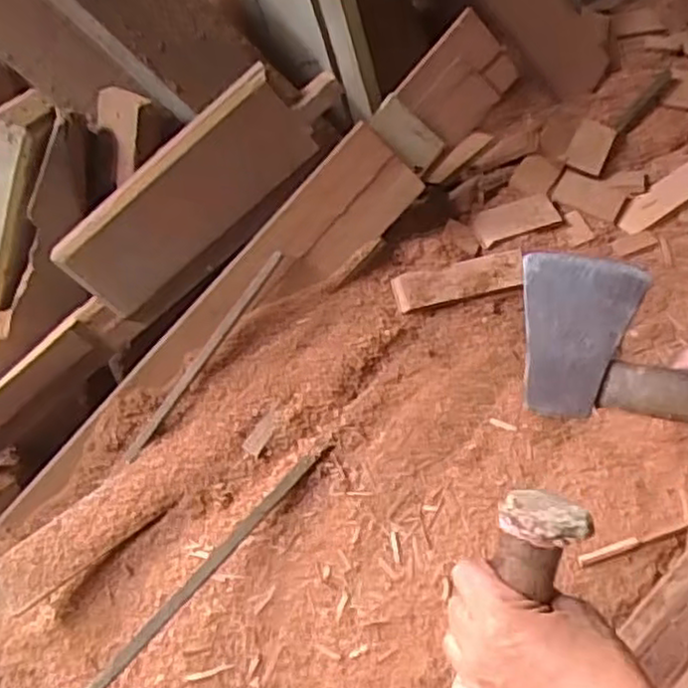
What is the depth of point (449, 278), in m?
0.835
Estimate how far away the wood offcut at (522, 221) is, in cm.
88.1
